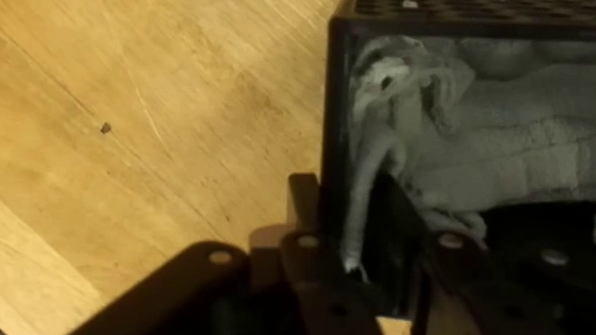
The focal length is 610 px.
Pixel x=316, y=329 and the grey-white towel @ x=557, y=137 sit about 12.8 cm from each other.
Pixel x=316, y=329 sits 9.5 cm from the camera.
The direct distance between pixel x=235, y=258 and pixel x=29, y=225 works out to 25.4 cm.
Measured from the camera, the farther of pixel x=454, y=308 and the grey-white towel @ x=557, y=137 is the grey-white towel @ x=557, y=137.
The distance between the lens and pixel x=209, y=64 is 29.0 cm.
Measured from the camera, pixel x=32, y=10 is 29.0 cm away.
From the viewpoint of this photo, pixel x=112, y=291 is 34.2 cm away.
